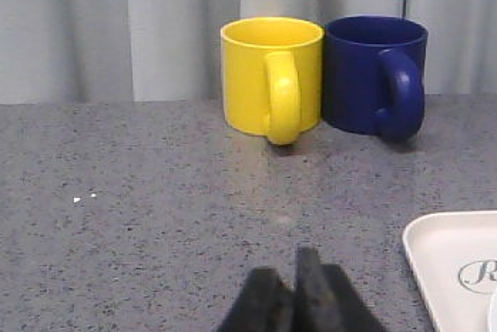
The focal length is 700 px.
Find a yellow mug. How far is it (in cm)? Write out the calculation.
Location: (269, 53)
Edges: (222, 81), (321, 81)
Apparent span = 321 − 222 = 99 px
Real span ≈ 8.5 cm
Depth = focal length × real span ÷ apparent span = 700 × 8.5 ÷ 99 = 60.1 cm
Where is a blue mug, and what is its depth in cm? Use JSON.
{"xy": [373, 56], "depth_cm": 56.8}
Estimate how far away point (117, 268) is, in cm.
42.8
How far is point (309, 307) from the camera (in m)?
0.102
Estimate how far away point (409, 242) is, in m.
0.439
